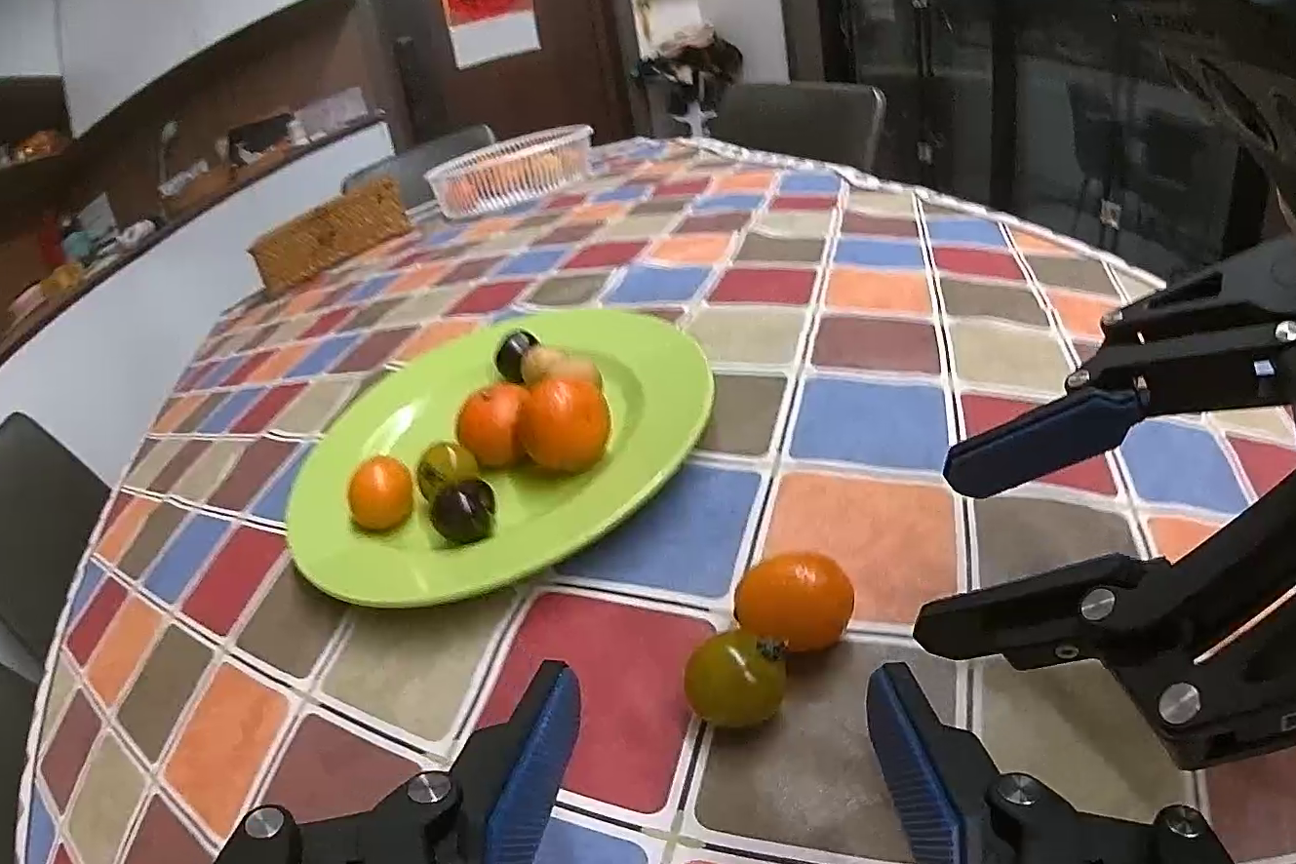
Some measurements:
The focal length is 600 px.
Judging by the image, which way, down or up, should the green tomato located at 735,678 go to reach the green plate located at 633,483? up
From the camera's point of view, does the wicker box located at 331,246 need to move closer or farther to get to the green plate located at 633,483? closer
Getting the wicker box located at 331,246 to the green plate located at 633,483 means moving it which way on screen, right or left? right
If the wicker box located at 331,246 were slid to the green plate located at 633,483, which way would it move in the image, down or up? down
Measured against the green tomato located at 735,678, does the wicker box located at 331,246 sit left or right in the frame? left
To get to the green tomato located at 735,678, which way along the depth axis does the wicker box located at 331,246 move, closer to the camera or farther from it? closer
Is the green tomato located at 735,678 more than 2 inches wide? no
